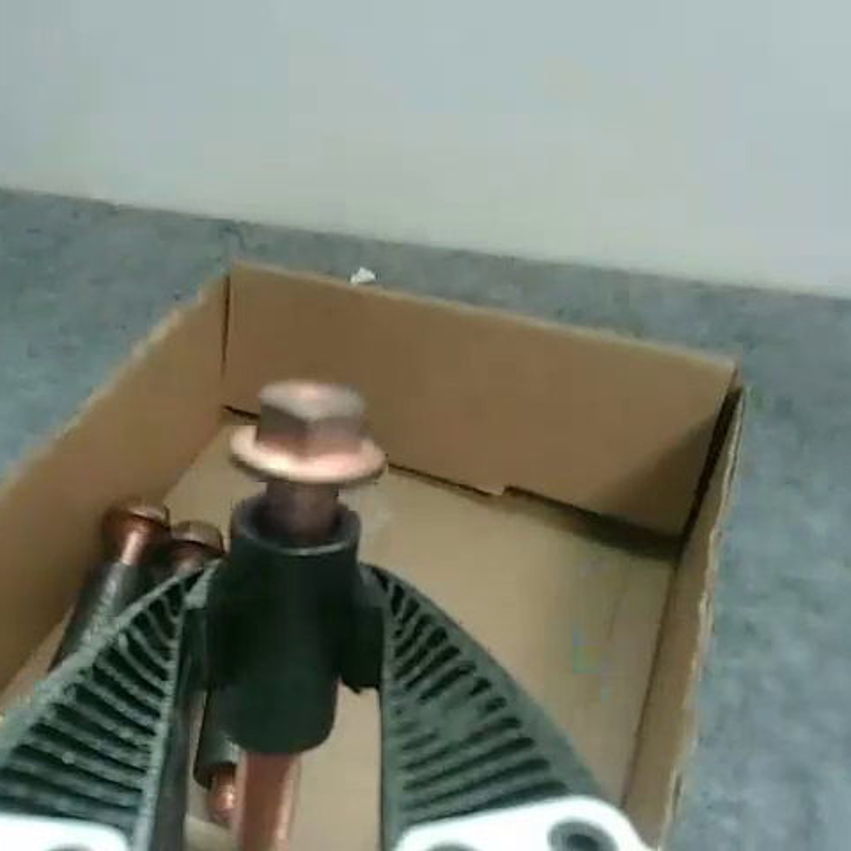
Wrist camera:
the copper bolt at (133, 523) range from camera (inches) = 9
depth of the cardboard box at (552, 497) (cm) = 23
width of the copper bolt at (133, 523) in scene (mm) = 16
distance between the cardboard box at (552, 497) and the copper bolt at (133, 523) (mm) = 119
